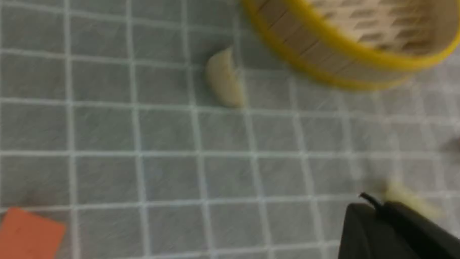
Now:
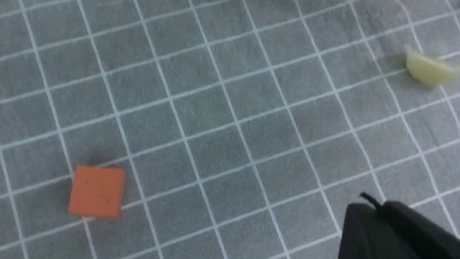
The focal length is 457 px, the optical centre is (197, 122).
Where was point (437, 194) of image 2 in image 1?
out of view
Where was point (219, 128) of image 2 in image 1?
[184, 202]
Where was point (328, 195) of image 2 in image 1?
out of view
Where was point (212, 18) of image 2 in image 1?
[205, 83]
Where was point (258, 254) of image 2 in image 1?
out of view
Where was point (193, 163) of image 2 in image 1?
[145, 236]
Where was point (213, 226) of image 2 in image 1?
out of view
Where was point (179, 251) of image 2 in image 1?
out of view
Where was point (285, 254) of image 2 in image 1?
out of view
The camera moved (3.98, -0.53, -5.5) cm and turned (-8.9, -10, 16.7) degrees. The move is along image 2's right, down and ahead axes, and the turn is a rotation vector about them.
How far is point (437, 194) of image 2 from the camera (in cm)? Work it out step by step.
Same point in image 1: out of view, so can't triangulate
Estimated depth ≈ 39.5 cm
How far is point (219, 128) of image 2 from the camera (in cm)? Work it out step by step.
Same point in image 1: (184, 202)
Lens distortion: small
Without the rotation = (184, 202) rotated by (8.9, 10, -16.7) degrees = (276, 120)
Shift in x = 276 - 219 = 57 px
Pixels from centre = 276 - 197 = 79 px
Depth = (focal length * move right - pixels from centre * move ahead) / shift = (457 * 3.98 - 79 * (-5.5)) / 57 = (1818.86 - (-434.5)) / 57 = 2253.36 / 57 = 39.5 cm
